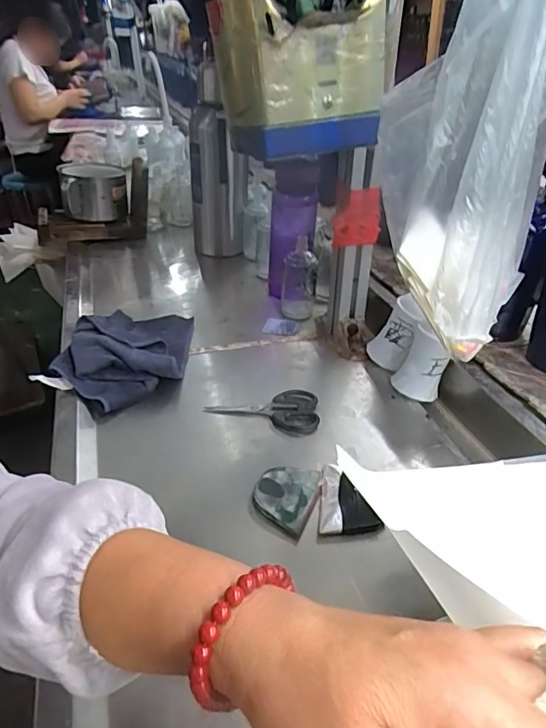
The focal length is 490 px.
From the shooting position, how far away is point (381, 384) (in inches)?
25.33

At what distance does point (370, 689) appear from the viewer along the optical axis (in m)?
0.147

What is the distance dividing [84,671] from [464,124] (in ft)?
1.355

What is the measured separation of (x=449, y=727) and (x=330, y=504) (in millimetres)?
316

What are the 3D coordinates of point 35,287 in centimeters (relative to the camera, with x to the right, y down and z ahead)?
(-99.6, -32.0, 205.7)

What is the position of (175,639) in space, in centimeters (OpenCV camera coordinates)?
(-3.8, 10.9, 18.9)

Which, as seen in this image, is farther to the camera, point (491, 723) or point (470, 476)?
point (470, 476)

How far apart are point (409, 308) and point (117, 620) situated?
530mm

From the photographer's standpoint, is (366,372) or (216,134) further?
(216,134)

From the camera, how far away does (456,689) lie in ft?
0.479

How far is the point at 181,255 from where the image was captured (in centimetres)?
108.8

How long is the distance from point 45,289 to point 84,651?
78.79 inches

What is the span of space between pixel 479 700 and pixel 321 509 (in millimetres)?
310

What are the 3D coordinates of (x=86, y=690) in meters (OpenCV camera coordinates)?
(-0.091, 0.160, 0.234)

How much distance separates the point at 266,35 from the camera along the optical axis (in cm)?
46.6

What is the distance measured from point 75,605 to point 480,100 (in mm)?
397

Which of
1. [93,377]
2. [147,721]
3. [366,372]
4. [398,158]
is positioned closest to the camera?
[147,721]

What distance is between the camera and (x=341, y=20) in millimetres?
488

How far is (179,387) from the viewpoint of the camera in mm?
618

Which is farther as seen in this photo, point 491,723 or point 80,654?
point 80,654

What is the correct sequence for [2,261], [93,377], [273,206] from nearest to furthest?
1. [93,377]
2. [273,206]
3. [2,261]

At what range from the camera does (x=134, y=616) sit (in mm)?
201

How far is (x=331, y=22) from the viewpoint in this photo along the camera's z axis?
1.599 feet
